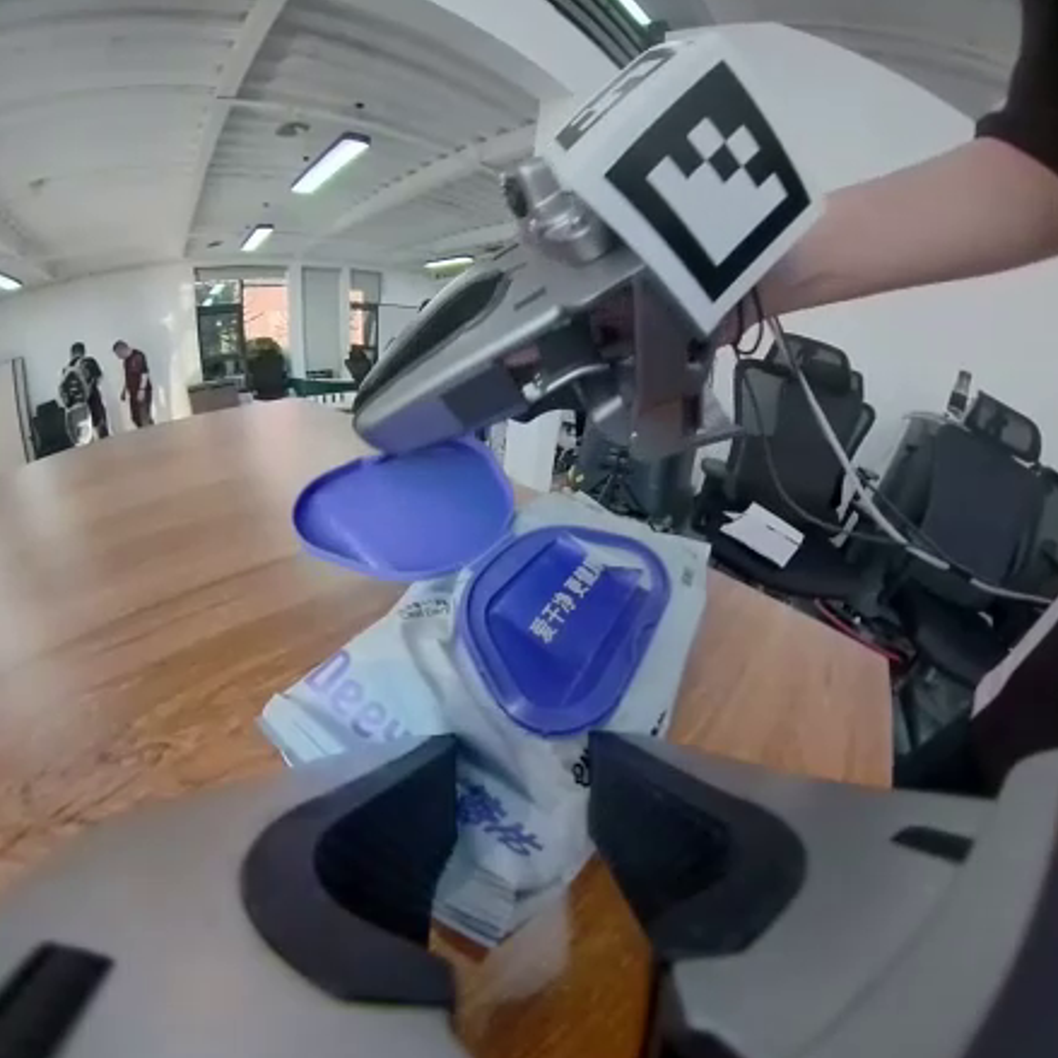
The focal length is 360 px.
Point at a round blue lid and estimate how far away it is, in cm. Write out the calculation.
Pixel: (398, 512)
Endpoints: (300, 536), (511, 495)
Size in the image = √((511 − 300)² + (536 − 495)²) = 215 px
Actual size ≈ 10.2 cm
Depth = focal length × actual size ÷ size in the image = 360 × 10.2 ÷ 215 = 17.1 cm
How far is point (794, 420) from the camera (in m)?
1.197
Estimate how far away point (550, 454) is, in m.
2.327
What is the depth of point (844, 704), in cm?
13.3
